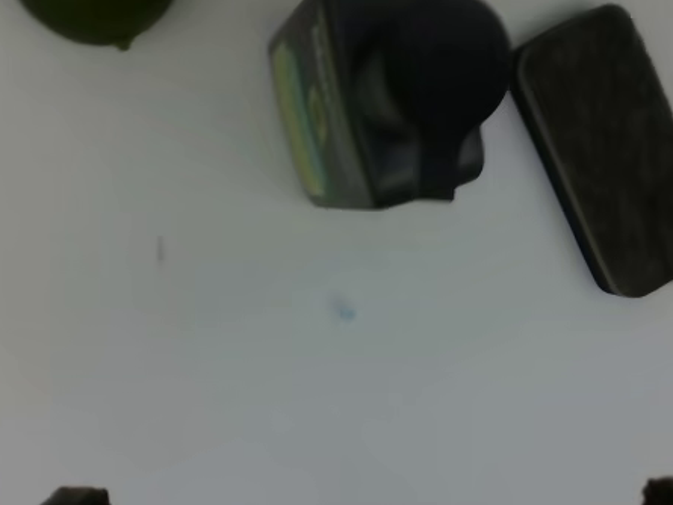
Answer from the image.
> From this vantage point, how far off is the surface at (179, 493) (millimeters)? No need to be exact. Spell it out.
three hundred forty-seven millimetres
> camera to the surface at (613, 103) distance pls
(Unit: millimeters) No need to be exact. Spell it out.
three hundred sixty millimetres
> How far back from the lens is the surface at (31, 147) (millimeters)? No need to be exact. Spell it out.
three hundred twenty-six millimetres
> How far back from the lens is the surface at (386, 340) (millimeters)? No need to be exact. Spell it out.
three hundred sixty-two millimetres
> Compute the norm of the vector from the surface at (179, 493) to the surface at (114, 241). (Unit: millimeters) No need to be exact. Spell it out.
ninety-nine millimetres
